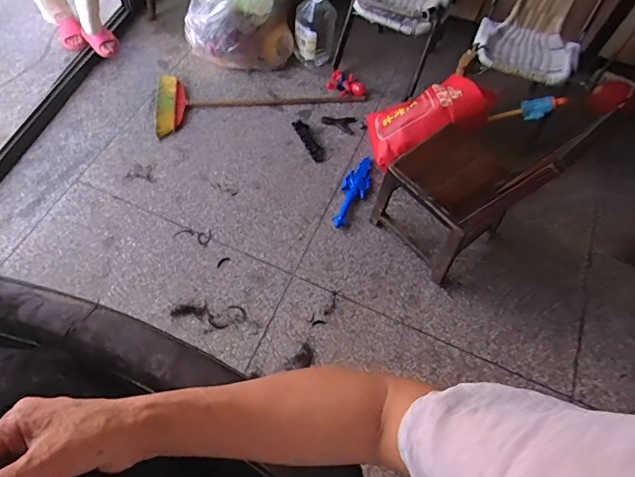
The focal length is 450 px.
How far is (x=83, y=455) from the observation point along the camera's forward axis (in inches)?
11.33

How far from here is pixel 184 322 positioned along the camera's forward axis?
1392 millimetres

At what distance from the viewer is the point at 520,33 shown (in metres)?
1.75

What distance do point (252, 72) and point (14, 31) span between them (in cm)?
114.7

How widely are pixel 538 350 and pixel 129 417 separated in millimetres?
1484

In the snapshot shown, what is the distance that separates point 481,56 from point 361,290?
950mm

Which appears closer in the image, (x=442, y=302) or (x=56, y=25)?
(x=442, y=302)

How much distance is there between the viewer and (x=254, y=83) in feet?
6.29

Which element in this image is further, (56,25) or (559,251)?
(56,25)

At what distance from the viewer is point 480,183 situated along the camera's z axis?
61.42 inches

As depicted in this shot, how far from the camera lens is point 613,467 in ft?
0.75

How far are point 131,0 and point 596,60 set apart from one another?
83.64 inches

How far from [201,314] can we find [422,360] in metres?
0.70

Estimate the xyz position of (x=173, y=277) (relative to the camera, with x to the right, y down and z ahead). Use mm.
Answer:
(-480, 129, 1460)

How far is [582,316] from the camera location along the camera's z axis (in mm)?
1589

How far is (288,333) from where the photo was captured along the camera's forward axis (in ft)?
4.65

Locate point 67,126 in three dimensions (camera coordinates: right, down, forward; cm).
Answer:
(-101.2, -45.3, 172.0)

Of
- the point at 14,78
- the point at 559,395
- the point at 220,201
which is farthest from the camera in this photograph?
the point at 14,78

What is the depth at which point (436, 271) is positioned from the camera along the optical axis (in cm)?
152.5

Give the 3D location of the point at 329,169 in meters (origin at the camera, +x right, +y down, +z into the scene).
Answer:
(0.039, -0.266, 1.743)

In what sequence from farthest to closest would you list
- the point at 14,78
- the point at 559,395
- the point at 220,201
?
the point at 14,78, the point at 220,201, the point at 559,395

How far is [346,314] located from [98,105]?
132.7cm

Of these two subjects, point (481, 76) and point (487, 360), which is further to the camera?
point (481, 76)
